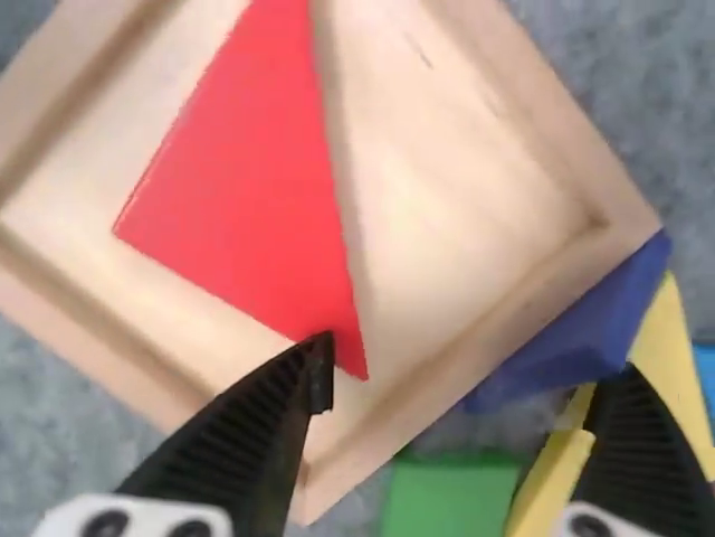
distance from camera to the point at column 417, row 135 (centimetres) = 11.7
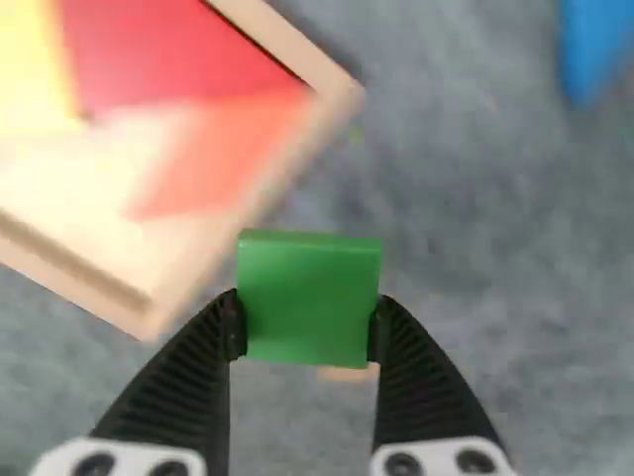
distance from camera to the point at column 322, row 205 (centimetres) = 16.3
